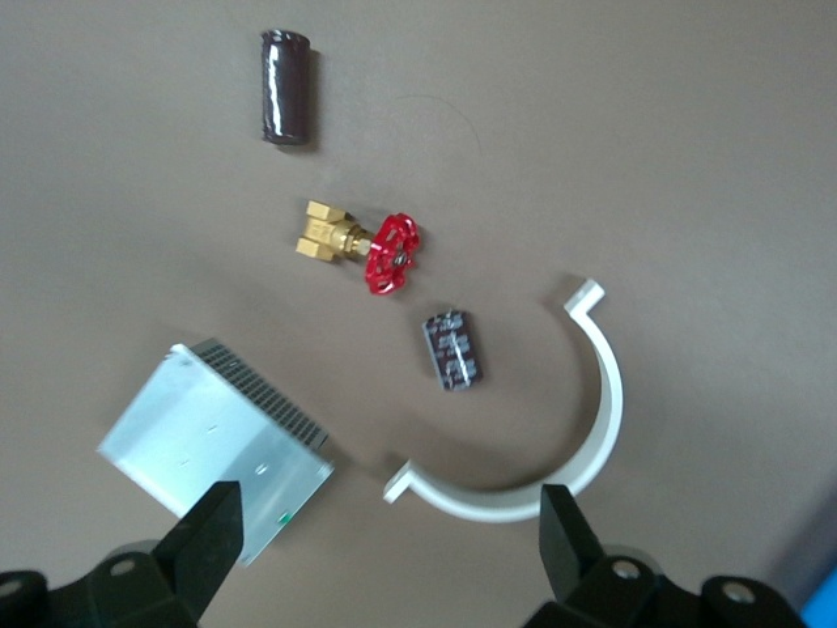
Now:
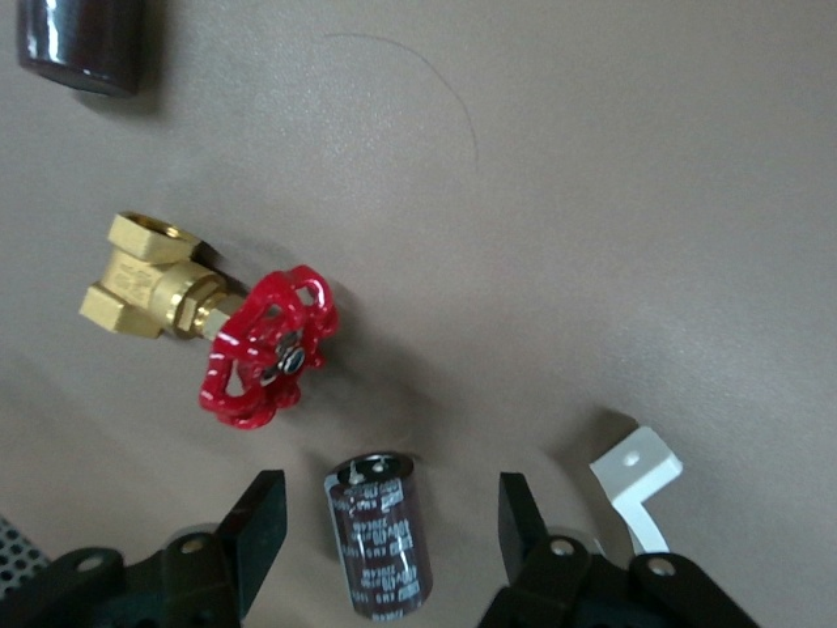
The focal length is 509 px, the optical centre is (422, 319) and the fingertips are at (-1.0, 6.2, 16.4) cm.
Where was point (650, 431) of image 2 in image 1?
[592, 280]
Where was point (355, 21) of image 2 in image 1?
[409, 88]
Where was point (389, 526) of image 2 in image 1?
[457, 337]
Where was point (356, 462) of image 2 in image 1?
[437, 315]
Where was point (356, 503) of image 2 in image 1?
[439, 327]
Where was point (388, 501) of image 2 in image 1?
[455, 325]
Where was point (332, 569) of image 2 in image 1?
[429, 381]
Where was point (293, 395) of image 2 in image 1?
[402, 279]
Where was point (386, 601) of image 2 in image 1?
[459, 378]
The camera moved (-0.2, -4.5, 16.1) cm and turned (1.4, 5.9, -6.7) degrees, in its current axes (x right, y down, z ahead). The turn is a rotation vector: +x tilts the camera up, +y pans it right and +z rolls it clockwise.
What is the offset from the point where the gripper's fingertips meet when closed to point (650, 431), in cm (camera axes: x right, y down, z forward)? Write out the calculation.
Match in image 1: (592, 280)
Lens distortion: small
Corrected for the turn = (592, 280) rotated by (-1.4, -5.9, 6.7) degrees = (538, 310)
Disparity in y = 310 - 431 = -121 px
Pixels from centre = 310 - 319 = -9 px
Depth = (focal length × move down - pixels from centre × move ahead) / disparity = (509 × (-4.5) - (-9) × 16.1) / (-121) = (-2290.5 - (-144.9)) / (-121) = -2145.6 / (-121) = 17.7 cm
Right of the camera = (x - centre x) × depth / focal length = (650 - 422) × 17.7 / 509 = 7.9 cm
Down from the camera = (y - centre y) × depth / focal length = (431 - 319) × 17.7 / 509 = 3.9 cm
Offset = (right, down, depth) - fingertips = (7.9, 3.9, 17.7) - (-1.0, 6.2, 16.4) = (8.9, -2.3, 1.3) cm
Would closing now pinch that exact spot? no
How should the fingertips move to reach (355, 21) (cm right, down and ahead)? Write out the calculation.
Match in image 1: (409, 88)
Lens distortion: small
Corrected for the turn = (409, 88) rotated by (-1.4, -5.9, 6.7) degrees = (383, 99)
Disparity in y = 99 - 21 = 78 px
Pixels from centre = 99 - 319 = -220 px
Depth = (focal length × move down - pixels from centre × move ahead) / disparity = (509 × (-4.5) - (-220) × 16.1) / 78 = (-2290.5 - (-3542)) / 78 = 1251.5 / 78 = 16.0 cm
Right of the camera ≈ -2.2 cm
Down from the camera ≈ -9.5 cm
Offset = (right, down, depth) - fingertips = (-2.2, -9.5, 16.0) - (-1.0, 6.2, 16.4) = (-1.2, -15.7, -0.4) cm
Would closing now pinch that exact spot? no
